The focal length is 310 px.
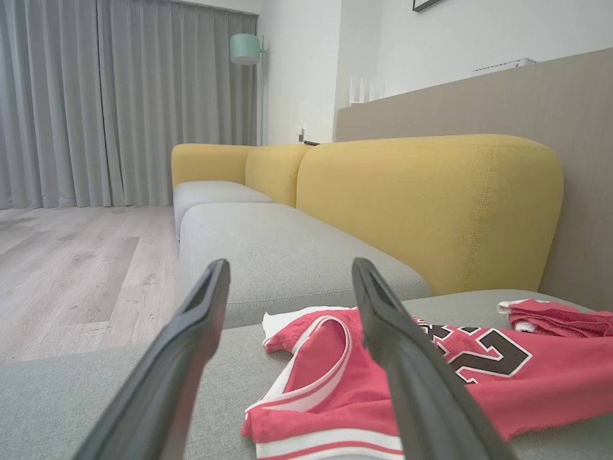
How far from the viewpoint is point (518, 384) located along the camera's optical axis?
249 mm

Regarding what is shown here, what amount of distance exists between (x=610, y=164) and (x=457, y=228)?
38.0 cm

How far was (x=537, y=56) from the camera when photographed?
3.762 feet

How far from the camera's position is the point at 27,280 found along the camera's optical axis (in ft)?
4.338

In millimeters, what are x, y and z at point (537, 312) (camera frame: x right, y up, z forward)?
(296, -105, 405)

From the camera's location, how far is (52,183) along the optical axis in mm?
2892

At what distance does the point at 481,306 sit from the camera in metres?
0.531

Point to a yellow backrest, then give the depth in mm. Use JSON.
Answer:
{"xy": [430, 204], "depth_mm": 842}

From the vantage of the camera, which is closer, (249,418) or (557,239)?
(249,418)

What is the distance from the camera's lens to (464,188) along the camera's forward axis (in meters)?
0.757

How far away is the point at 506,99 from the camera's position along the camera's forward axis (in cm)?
99.0

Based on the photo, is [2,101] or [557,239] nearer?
[557,239]

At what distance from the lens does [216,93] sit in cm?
337.0

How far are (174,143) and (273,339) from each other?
11.168ft

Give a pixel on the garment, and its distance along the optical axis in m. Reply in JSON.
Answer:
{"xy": [519, 383], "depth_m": 0.250}

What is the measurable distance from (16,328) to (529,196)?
5.137 feet

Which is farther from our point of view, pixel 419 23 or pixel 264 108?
pixel 264 108

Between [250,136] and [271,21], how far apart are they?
1136 mm

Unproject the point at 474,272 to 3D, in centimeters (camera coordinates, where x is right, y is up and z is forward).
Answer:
(40.2, -10.2, 76.0)
